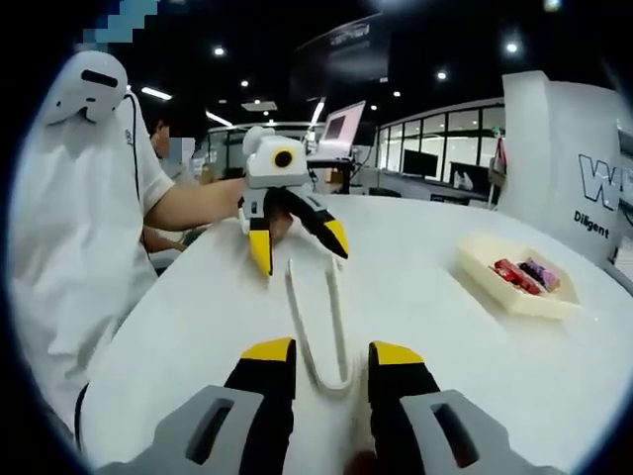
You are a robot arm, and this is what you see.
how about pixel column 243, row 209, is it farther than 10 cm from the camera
yes
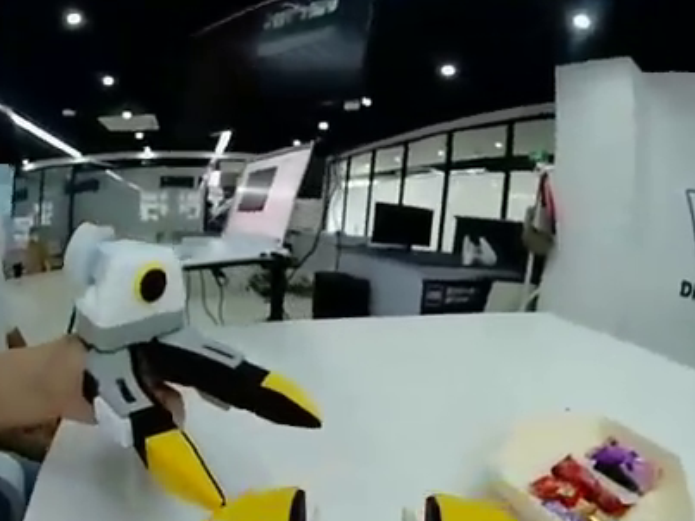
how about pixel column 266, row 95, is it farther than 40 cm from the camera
yes
